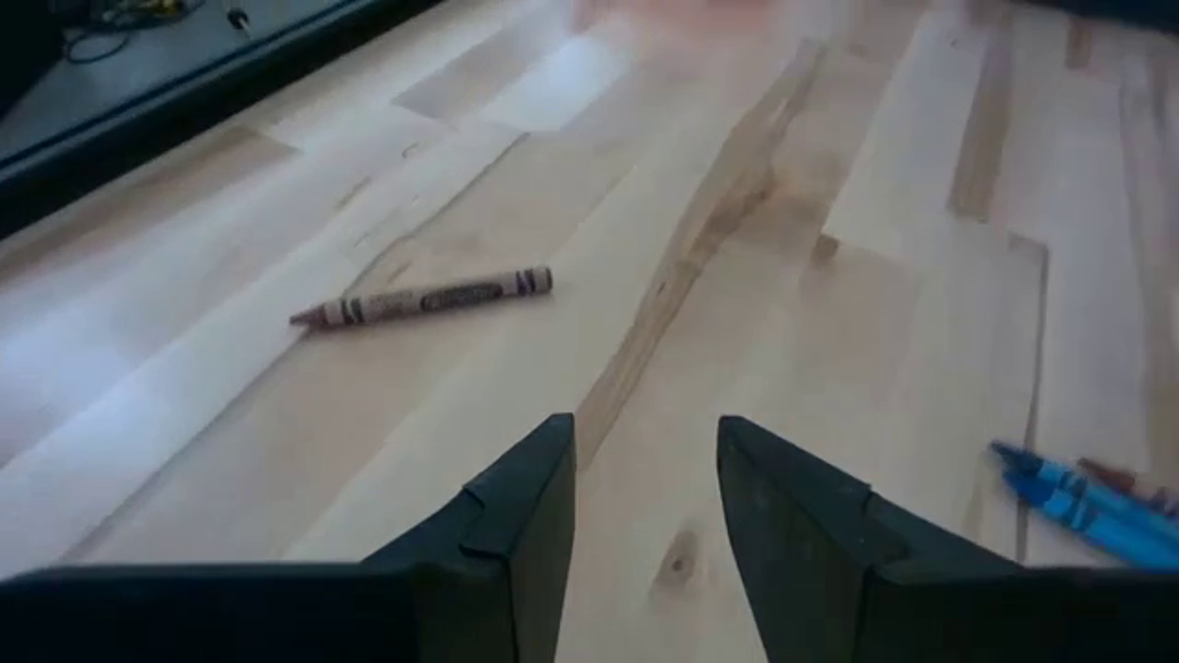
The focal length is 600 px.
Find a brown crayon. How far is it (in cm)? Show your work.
Location: (424, 297)
Endpoints: (290, 322), (551, 278)
Apparent size = sqrt((551 - 290)**2 + (322 - 278)**2) = 265 px
Actual size ~ 9.2 cm
Distance = focal length * actual size / apparent size = 600 * 9.2 / 265 = 20.8 cm
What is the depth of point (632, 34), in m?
0.361
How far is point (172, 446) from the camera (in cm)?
17.7
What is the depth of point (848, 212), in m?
0.259
